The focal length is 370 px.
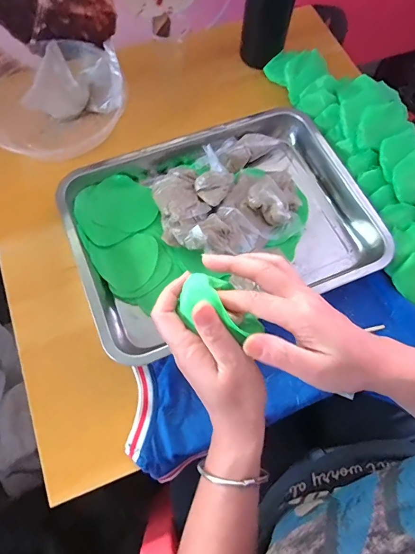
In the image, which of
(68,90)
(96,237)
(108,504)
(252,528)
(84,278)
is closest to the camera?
(252,528)

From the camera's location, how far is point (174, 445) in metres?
0.39

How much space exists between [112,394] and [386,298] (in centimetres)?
35.2

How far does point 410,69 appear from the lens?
1080mm

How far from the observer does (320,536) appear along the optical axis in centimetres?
22.5

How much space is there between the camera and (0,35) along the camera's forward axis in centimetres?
55.5

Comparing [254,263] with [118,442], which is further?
[118,442]

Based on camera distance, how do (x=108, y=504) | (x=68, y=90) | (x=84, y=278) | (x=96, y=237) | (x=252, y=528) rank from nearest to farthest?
1. (x=252, y=528)
2. (x=84, y=278)
3. (x=96, y=237)
4. (x=68, y=90)
5. (x=108, y=504)

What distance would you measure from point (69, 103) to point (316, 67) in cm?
38.2

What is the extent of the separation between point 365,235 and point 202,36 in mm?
415

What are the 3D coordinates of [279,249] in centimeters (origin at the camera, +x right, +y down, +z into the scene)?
(9.0, -3.5, 46.5)

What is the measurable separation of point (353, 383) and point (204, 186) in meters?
0.29

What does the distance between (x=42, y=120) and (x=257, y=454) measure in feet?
1.78

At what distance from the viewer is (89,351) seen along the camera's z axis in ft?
1.46

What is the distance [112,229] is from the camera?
0.47 meters

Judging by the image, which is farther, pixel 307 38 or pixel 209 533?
pixel 307 38

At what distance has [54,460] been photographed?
1.270 ft

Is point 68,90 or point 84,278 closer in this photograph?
point 84,278

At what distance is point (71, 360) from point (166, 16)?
0.56 metres

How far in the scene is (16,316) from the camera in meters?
0.43

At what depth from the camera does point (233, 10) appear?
2.069 feet

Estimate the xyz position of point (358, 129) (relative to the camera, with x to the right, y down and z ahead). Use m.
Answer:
(0.202, -0.197, 0.492)

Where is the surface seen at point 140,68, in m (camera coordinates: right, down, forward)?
(-0.105, -0.326, 0.577)
